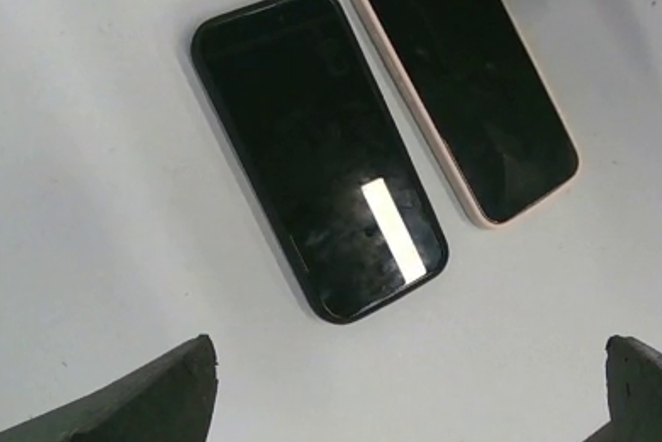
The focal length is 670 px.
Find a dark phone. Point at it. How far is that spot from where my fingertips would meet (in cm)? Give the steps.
Where the fingertips would meet: pixel (408, 356), depth ≈ 14.9 cm
Dark phone: pixel (280, 63), depth ≈ 30.4 cm
Ahead = object depth - fingertip depth = 30.4 - 14.9 = 15.5 cm
Right of the fingertips ≈ -6.1 cm
Down from the fingertips ≈ -11.6 cm
Distance = √(ahead² + right² + down²) = √(15.5² + (-6.1)² + (-11.6)²) = 20.3 cm
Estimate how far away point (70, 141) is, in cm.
27.6
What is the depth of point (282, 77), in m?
0.304
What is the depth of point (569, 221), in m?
0.383
